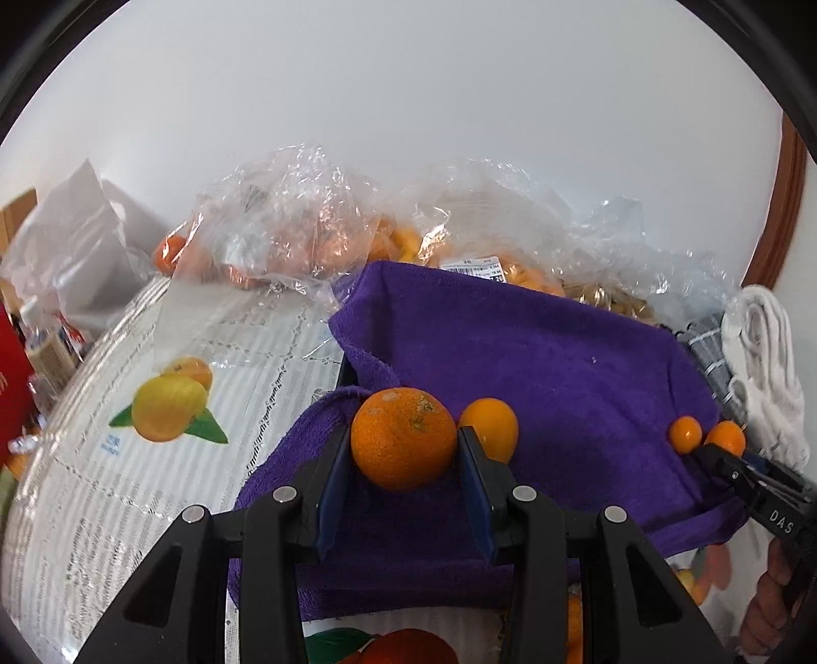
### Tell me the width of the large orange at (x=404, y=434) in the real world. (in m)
To grasp the large orange at (x=404, y=434), the gripper must open about 0.035 m.

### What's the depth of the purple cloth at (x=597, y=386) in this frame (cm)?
In this image, the depth of the purple cloth at (x=597, y=386) is roughly 21.7 cm.

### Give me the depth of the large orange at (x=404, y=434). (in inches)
From the viewpoint of this photo, the large orange at (x=404, y=434) is 3.7 in away.

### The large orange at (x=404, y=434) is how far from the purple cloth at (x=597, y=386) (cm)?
The Euclidean distance from the purple cloth at (x=597, y=386) to the large orange at (x=404, y=434) measures 19.7 cm.

